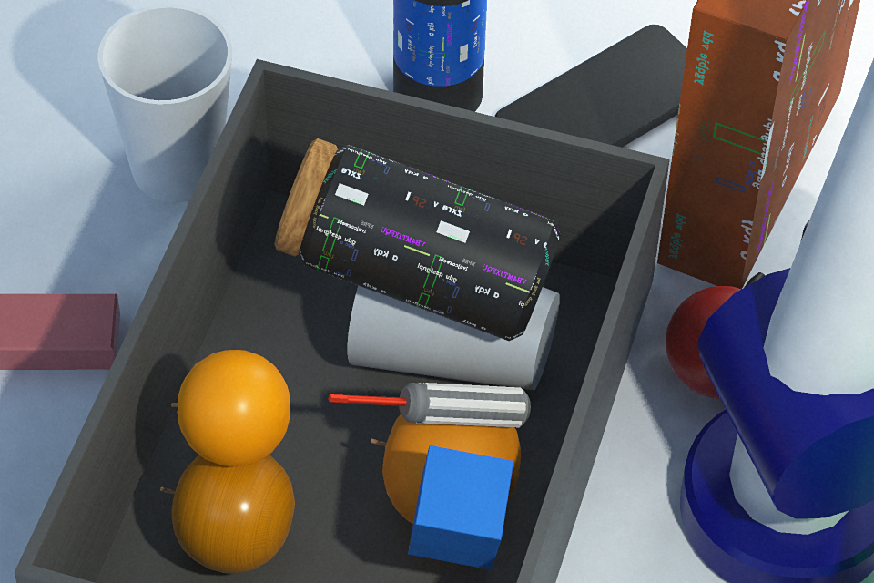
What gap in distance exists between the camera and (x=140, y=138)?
157.8cm

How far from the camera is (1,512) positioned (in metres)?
1.493

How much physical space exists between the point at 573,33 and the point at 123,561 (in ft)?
1.651

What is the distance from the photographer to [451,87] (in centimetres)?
164.9

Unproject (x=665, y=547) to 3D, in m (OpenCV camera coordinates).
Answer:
(0.134, 0.150, 1.486)

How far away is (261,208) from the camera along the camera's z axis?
5.339ft

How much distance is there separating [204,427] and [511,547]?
20.8cm

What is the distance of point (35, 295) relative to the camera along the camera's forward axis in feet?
5.119

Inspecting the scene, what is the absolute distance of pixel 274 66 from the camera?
5.075ft

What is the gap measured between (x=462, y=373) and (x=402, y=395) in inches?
4.04

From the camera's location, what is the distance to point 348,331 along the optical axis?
1573 millimetres

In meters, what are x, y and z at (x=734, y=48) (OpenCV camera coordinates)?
(0.168, -0.137, 1.433)

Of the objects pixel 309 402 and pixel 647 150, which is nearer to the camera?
pixel 309 402

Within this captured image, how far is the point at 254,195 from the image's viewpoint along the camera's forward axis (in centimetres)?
160.1

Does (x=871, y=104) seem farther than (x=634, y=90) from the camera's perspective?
No

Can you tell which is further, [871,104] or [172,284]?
[172,284]

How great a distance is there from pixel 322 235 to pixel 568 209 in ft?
0.653
